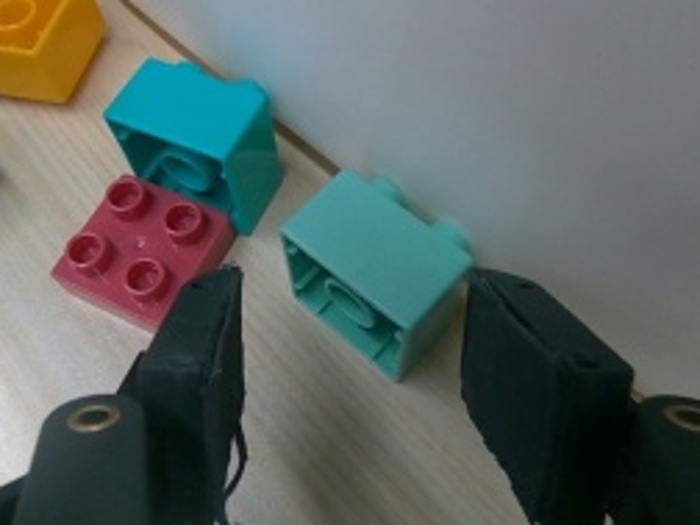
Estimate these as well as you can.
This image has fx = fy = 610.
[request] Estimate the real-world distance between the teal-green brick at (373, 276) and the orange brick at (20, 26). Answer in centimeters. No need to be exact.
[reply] 12 centimetres
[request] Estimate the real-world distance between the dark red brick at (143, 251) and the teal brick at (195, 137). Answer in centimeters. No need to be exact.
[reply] 3 centimetres
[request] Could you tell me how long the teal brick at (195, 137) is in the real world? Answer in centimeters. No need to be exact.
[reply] 4 centimetres
